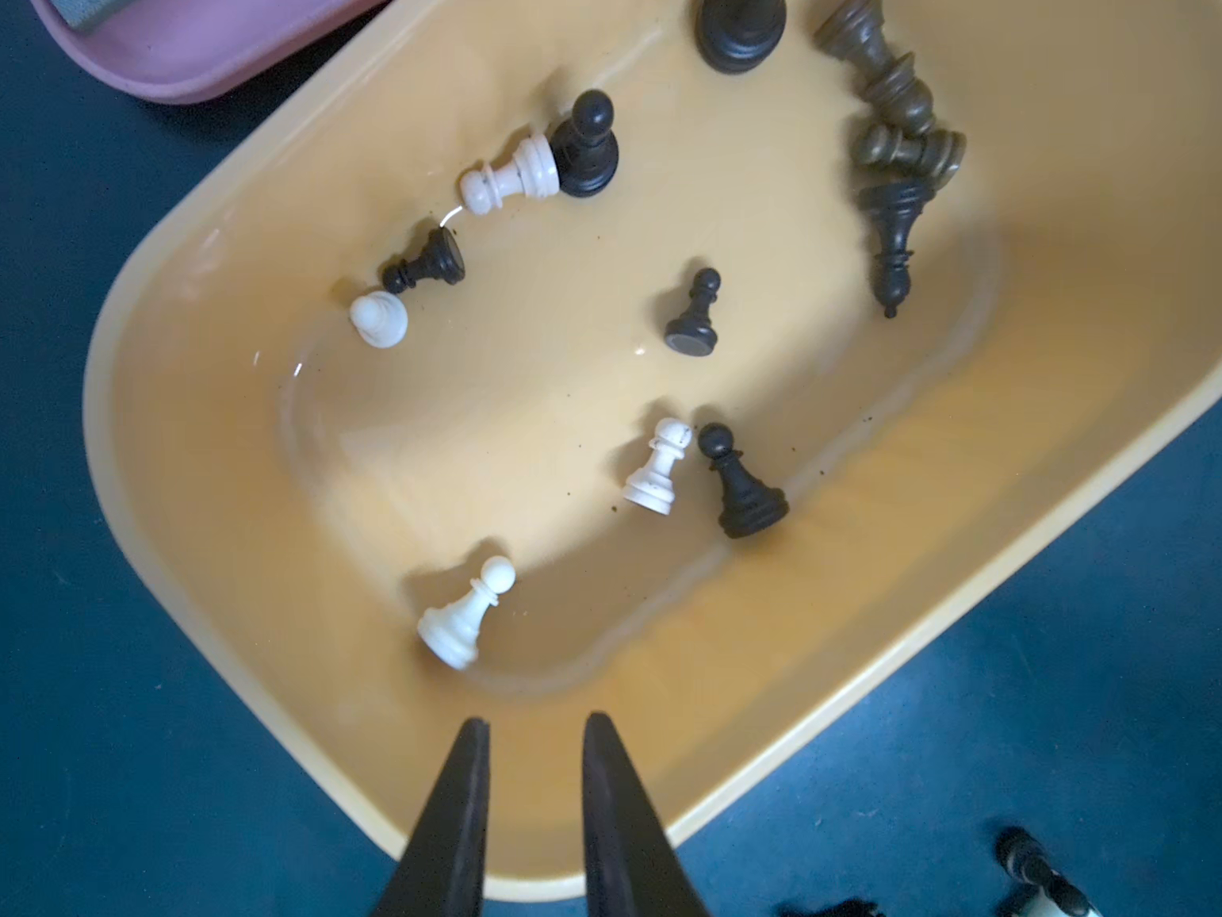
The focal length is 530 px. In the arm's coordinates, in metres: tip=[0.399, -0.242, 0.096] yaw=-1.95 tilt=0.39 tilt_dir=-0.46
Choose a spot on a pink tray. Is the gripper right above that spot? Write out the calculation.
Pink tray: at (209, 59)
Going straight down, the gripper lands at: (526, 599)
Offset right in the picture ≈ -0.092 m
Offset up in the picture ≈ 0.153 m
Picture right, in the arm's axes = (cos(yaw), sin(yaw)) = (cos(-1.95), sin(-1.95)) = (-0.370, -0.929)
Picture up, in the arm's axes = (-sin(yaw), cos(yaw)) = (0.929, -0.370)
Move = offset right · picture right + offset up · picture up = -0.092 · (-0.370, -0.929) + 0.153 · (0.929, -0.370) = (0.176, 0.029) m
Goal = tip + move = (0.399, -0.242) + (0.176, 0.029) = (0.575, -0.213) m
Length of the move = √(0.176² + 0.029²) = 0.178 m
Lined up (within 0.02 m)? 0.178 ≥ 0.02, so no
